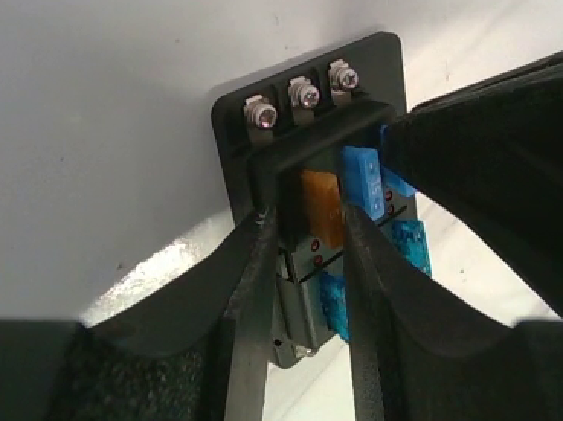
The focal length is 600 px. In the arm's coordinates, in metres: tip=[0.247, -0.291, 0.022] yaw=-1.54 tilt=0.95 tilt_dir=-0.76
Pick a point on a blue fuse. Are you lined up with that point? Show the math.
Blue fuse: at (362, 162)
Going straight down, the gripper lands at: (284, 212)
Gap right in the image: about 0.021 m
Gap up in the image: about 0.010 m
Image right, in the arm's axes = (cos(yaw), sin(yaw)) = (cos(-1.54), sin(-1.54)) = (0.031, -1.000)
Image up, in the arm's axes = (-sin(yaw), cos(yaw)) = (1.000, 0.031)
Move = gap right * image right + gap up * image up = 0.021 * (0.031, -1.000) + 0.010 * (1.000, 0.031) = (0.011, -0.021) m
Target = tip + move = (0.247, -0.291) + (0.011, -0.021) = (0.258, -0.312) m
Distance to move = sqrt(0.011^2 + (-0.021)^2) = 0.024 m
Lined up (within 0.02 m)? 0.024 >= 0.02, so no
